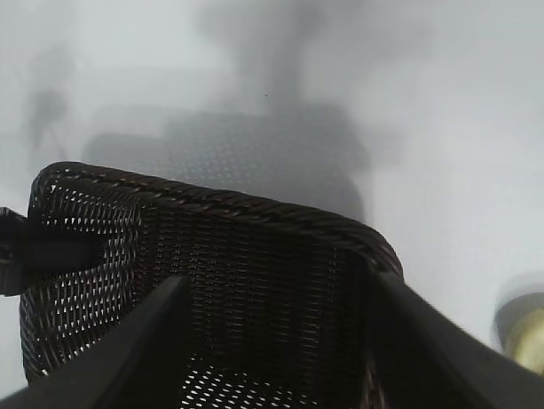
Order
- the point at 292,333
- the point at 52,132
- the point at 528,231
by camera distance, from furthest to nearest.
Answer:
the point at 52,132
the point at 292,333
the point at 528,231

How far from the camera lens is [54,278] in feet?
1.27

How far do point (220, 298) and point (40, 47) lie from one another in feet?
1.14

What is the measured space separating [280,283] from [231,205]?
4.76 inches

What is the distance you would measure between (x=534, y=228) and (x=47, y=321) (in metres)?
0.38

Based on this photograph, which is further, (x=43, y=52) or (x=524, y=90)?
(x=43, y=52)

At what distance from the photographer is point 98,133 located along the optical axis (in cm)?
46.8

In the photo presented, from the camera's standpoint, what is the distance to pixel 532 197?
298 millimetres

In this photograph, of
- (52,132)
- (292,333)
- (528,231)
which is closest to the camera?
(528,231)

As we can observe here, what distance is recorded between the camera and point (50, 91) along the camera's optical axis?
1.632 ft

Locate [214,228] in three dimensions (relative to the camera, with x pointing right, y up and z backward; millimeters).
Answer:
(-50, -21, -398)

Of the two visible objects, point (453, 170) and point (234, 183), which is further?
point (234, 183)

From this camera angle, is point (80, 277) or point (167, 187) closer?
point (167, 187)

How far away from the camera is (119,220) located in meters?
0.42

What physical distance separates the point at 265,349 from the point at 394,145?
0.19 metres

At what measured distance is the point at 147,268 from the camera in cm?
43.0

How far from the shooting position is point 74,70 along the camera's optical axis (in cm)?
48.2

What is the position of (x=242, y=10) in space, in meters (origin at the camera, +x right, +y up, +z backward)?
(-0.026, 0.171, -0.399)

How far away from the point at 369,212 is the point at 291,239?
2.64 inches

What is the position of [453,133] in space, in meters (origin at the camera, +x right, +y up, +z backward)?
(0.127, 0.050, -0.321)

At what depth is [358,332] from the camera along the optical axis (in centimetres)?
34.6

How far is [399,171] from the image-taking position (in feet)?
1.10

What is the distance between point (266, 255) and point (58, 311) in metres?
0.18
